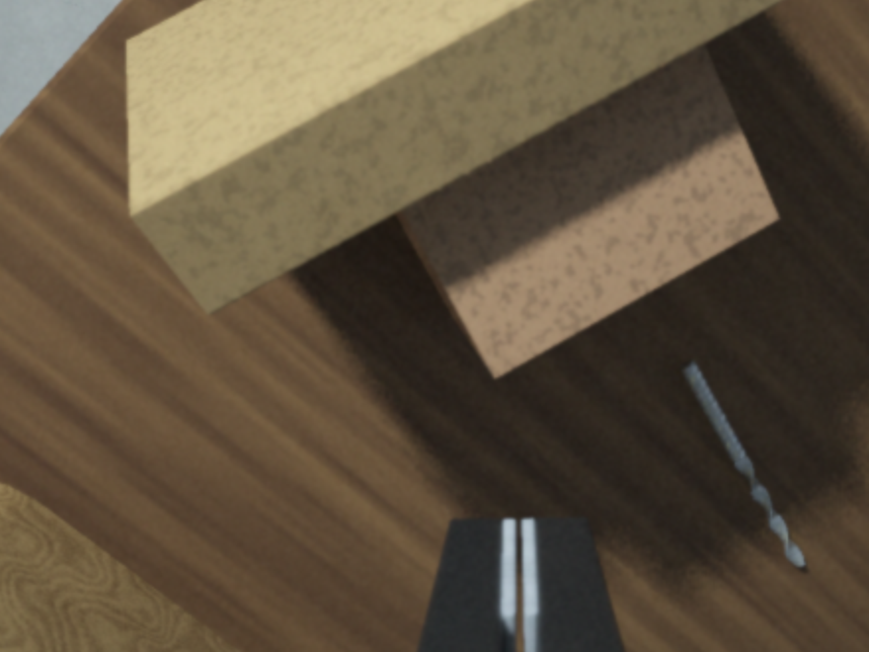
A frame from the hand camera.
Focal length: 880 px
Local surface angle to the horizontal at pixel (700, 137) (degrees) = 0
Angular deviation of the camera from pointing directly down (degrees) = 10
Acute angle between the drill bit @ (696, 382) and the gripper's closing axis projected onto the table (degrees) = 59
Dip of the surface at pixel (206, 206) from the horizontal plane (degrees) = 24
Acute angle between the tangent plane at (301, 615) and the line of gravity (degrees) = 90
